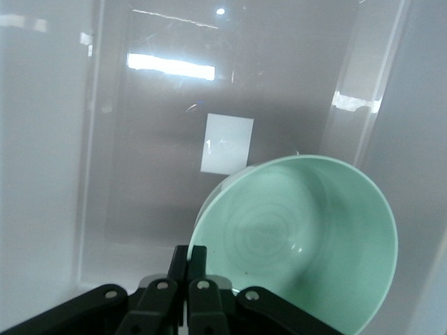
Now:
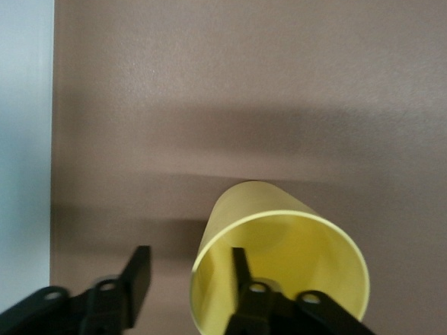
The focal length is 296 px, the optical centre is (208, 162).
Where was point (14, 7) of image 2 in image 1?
[357, 76]
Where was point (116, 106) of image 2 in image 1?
[418, 156]
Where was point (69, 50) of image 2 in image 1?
[392, 111]
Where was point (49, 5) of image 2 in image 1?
[385, 75]
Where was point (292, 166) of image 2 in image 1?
out of view
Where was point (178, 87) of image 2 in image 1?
out of view
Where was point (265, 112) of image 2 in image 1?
out of view
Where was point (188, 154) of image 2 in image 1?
out of view
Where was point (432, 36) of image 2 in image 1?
out of view
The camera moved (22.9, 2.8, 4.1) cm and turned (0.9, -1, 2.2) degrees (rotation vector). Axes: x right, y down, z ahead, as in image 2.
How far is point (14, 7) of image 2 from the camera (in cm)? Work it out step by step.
In image 1: (357, 76)
Lens distortion: small
Corrected for the turn = (357, 76) rotated by (-0.9, 1, -2.2) degrees = (359, 75)
Disparity in x = 359 − 14 = 345 px
Pixels from centre = 359 − 208 = 151 px
Depth = (focal length × move right − pixels from centre × move ahead) ÷ disparity = (296 × 22.9 − 151 × 4.1) ÷ 345 = (6778.4 − 619.1) ÷ 345 = 6159.3 ÷ 345 = 17.9 cm
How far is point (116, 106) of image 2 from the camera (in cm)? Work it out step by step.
In image 1: (418, 156)
Lens distortion: small
Corrected for the turn = (418, 156) rotated by (-0.9, 1, -2.2) degrees = (425, 152)
Disparity in x = 425 − 116 = 309 px
Pixels from centre = 425 − 208 = 217 px
Depth = (focal length × move right − pixels from centre × move ahead) ÷ disparity = (296 × 22.9 − 217 × 4.1) ÷ 309 = (6778.4 − 889.7) ÷ 309 = 5888.7 ÷ 309 = 19.1 cm
